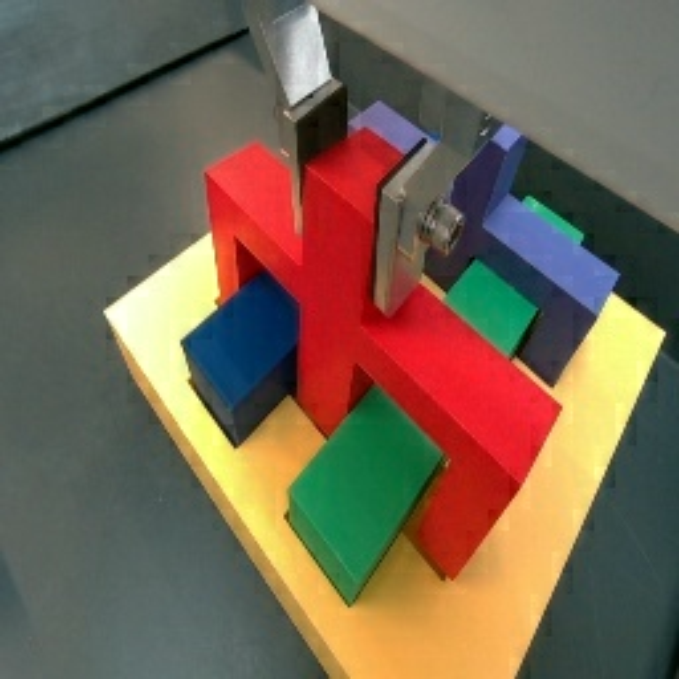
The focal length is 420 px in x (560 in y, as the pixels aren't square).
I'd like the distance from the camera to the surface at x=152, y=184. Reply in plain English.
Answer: Seen from the camera, the surface at x=152, y=184 lies at a depth of 35.5 centimeters.
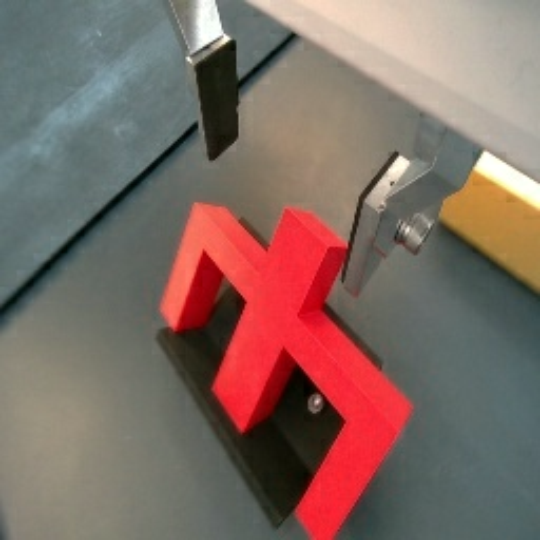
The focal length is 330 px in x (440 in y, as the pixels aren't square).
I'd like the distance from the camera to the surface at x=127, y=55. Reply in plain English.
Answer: Seen from the camera, the surface at x=127, y=55 lies at a depth of 32.6 centimeters.
